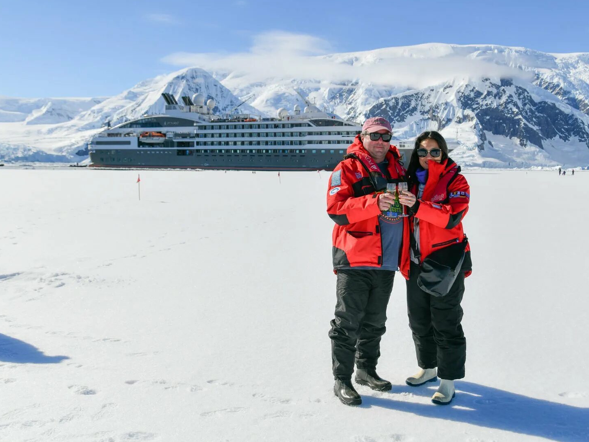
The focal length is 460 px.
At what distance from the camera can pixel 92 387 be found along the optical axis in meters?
3.42

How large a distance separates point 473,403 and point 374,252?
129cm

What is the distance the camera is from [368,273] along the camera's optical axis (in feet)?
10.9

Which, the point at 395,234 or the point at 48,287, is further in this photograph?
the point at 48,287

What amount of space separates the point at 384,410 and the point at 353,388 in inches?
10.7

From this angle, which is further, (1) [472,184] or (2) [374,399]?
(1) [472,184]

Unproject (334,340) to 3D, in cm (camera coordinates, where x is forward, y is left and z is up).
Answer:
(339, -30, -88)

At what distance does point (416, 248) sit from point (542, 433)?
1.40 m

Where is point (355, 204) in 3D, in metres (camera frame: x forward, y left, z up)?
(3.11, -0.41, 0.11)

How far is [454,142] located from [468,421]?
244 ft

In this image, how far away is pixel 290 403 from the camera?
10.5ft

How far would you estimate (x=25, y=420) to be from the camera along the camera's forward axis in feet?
9.57

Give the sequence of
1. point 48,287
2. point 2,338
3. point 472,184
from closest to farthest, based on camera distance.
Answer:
point 2,338, point 48,287, point 472,184

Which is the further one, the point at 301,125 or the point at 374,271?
the point at 301,125

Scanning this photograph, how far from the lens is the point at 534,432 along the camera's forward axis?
286cm

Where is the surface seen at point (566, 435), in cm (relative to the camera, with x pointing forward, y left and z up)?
(281, -169, -133)

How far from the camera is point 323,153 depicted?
6963 centimetres

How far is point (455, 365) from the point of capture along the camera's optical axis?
128 inches

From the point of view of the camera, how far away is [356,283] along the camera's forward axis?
3305 mm

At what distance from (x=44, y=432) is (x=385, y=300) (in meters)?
2.35

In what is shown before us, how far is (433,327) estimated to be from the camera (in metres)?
3.46

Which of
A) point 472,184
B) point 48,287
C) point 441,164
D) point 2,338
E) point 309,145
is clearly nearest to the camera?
point 441,164

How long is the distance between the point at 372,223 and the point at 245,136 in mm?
73565
